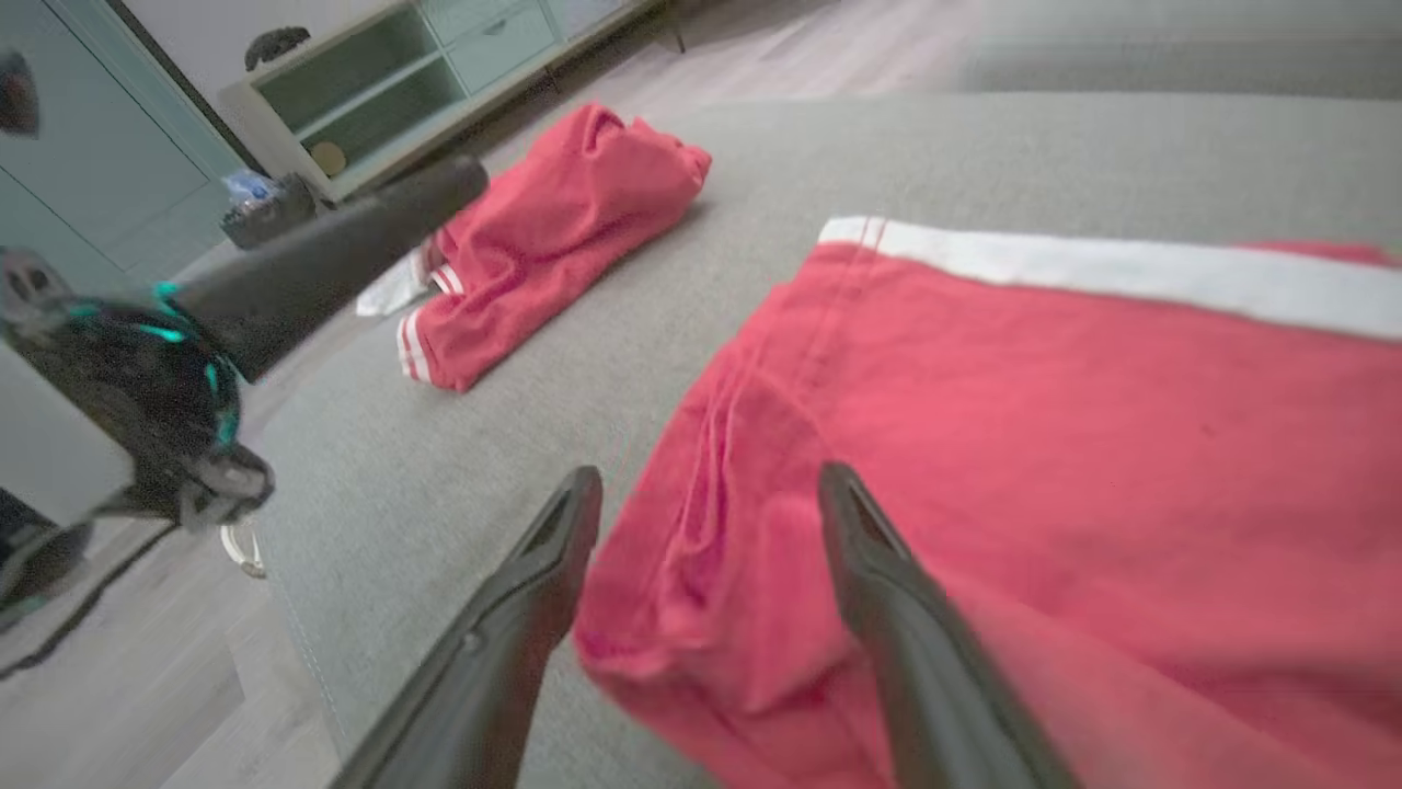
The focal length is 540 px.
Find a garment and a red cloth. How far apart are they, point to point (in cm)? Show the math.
Garment: at (1107, 407), depth ~ 11.1 cm
Red cloth: at (600, 187), depth ~ 27.0 cm
Difference in the image plane ~ 18.1 cm
Depth difference = 27.0 - 11.1 = 15.9 cm
Total distance = sqrt(difference in the image plane**2 + depth difference**2) = sqrt(18.1**2 + 15.9**2) = 24.1 cm
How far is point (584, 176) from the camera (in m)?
0.277
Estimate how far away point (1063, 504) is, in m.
0.101
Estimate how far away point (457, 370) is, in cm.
27.5
